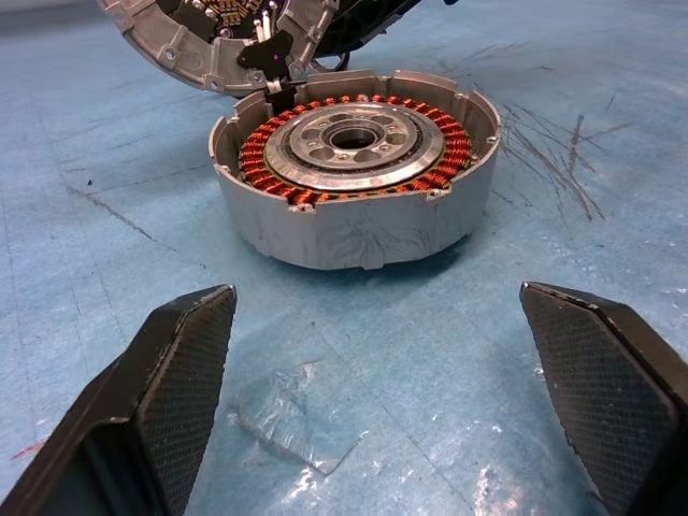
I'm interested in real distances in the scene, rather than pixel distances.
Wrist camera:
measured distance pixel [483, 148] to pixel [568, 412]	89 millimeters.
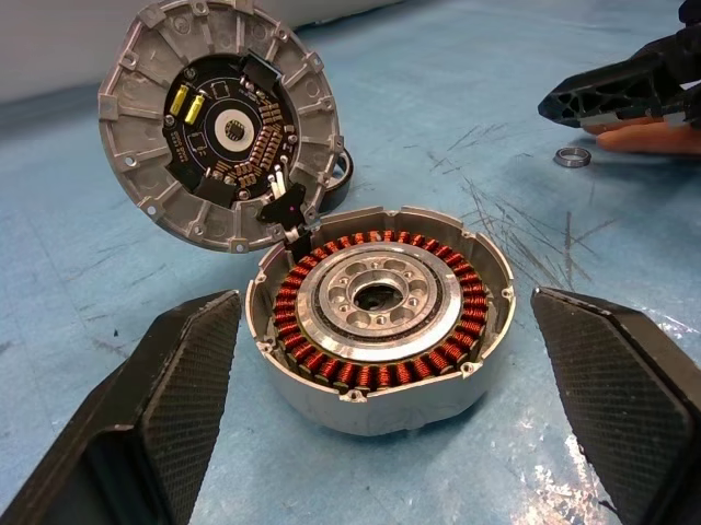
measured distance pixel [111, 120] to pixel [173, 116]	22 millimeters.
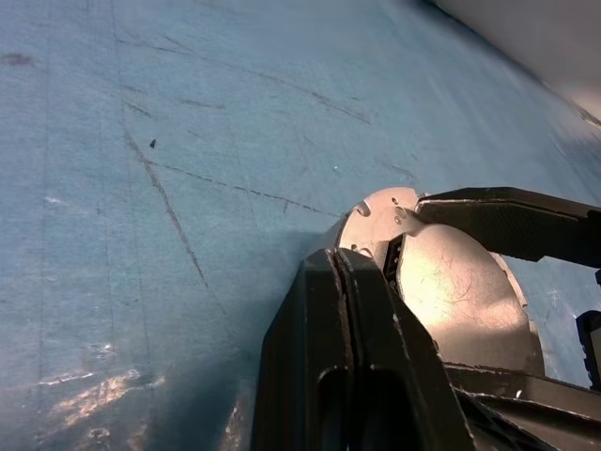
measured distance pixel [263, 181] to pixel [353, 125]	95 millimeters.
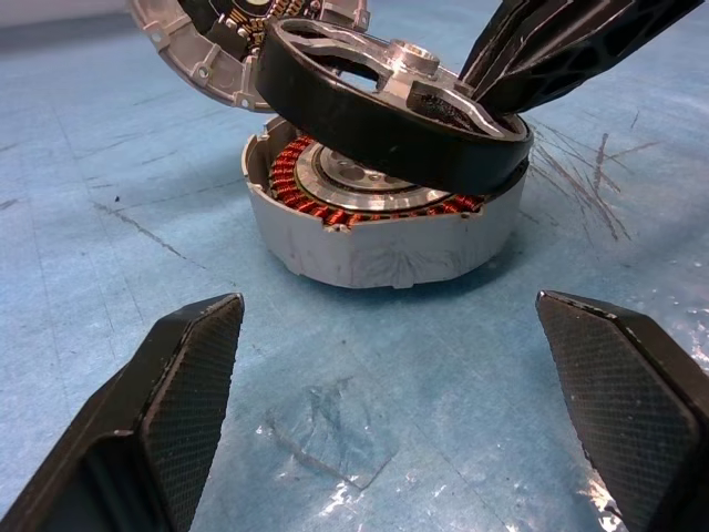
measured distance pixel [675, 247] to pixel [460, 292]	80 millimeters.
